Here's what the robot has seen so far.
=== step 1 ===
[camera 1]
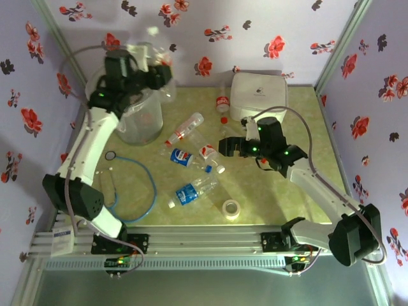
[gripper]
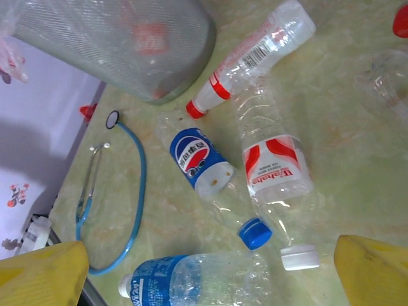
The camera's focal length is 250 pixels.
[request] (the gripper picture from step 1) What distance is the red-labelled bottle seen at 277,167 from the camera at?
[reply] Measured from the camera, the red-labelled bottle seen at 277,167 is 0.235 meters away.
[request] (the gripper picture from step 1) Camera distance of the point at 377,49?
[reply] Looking through the camera, the point at 377,49 is about 0.274 meters away.
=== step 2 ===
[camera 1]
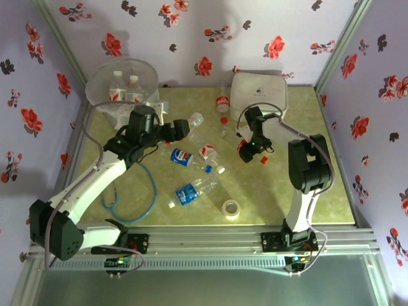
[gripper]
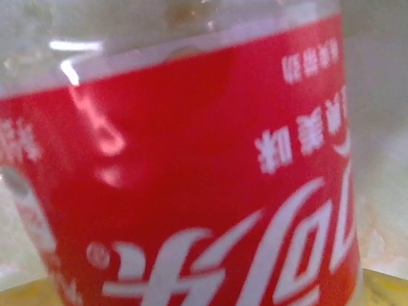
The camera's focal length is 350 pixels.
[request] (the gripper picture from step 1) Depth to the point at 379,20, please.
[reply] The range from the camera to the point at 379,20 is 0.282 meters.
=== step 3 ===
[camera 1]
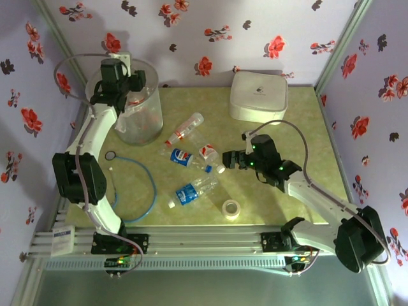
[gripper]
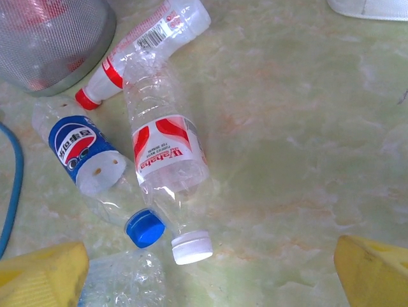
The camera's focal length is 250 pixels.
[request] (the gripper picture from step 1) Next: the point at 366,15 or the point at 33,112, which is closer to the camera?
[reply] Looking at the point at 366,15 and the point at 33,112, what sits nearer the lens is the point at 366,15.
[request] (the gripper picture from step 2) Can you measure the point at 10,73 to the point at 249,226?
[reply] A string stretched from the point at 10,73 to the point at 249,226 would measure 0.075 meters.
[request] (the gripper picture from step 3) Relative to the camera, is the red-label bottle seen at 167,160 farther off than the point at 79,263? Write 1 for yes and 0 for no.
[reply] 1
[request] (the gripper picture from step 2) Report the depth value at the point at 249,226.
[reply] Relative to the camera, the point at 249,226 sits at a depth of 0.060 meters.
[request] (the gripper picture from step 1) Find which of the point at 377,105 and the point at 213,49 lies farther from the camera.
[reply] Of the point at 377,105 and the point at 213,49, the more distant from the viewpoint is the point at 213,49.
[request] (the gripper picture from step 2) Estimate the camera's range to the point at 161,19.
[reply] The depth of the point at 161,19 is 0.090 meters.
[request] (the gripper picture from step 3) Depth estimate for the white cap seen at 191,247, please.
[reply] The distance between the lens and the white cap seen at 191,247 is 0.189 meters.
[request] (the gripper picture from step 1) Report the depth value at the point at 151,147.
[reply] Seen from the camera, the point at 151,147 lies at a depth of 0.461 meters.
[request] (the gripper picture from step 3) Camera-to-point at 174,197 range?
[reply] Seen from the camera, the point at 174,197 lies at a depth of 0.202 meters.
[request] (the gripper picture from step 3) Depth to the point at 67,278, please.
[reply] The point at 67,278 has a depth from the camera of 0.083 meters.
